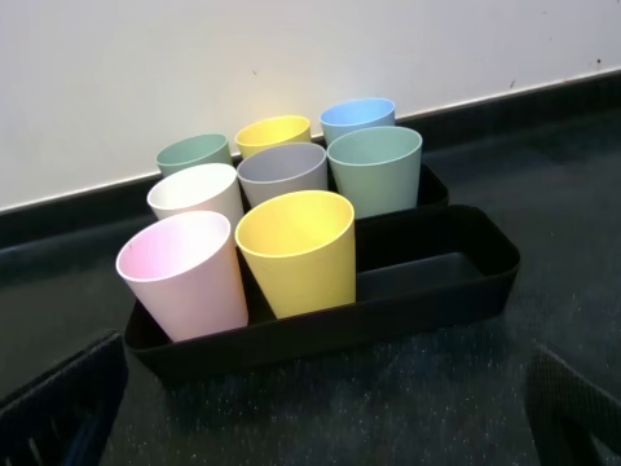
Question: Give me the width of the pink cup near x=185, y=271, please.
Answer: ~6.7 cm.

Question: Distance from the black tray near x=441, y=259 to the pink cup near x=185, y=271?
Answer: ~20.7 cm.

